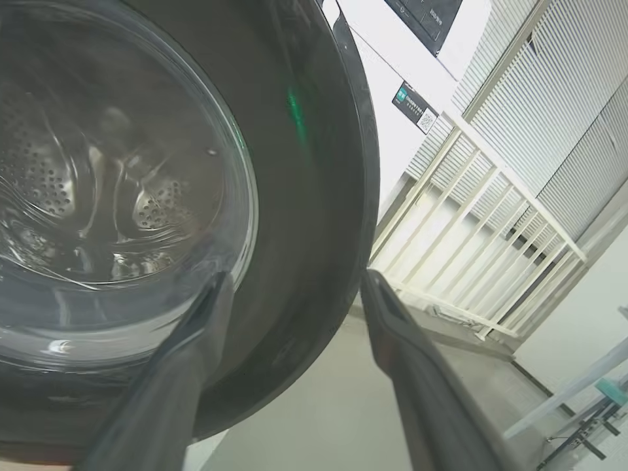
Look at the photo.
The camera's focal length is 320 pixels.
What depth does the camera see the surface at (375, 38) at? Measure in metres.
approx. 0.29 metres
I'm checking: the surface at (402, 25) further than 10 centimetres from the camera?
yes
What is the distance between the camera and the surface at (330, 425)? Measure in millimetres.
approx. 865 millimetres
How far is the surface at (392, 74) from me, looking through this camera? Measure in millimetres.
approx. 313 millimetres
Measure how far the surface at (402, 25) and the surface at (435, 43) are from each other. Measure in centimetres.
approx. 5 centimetres
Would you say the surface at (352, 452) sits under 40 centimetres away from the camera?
no
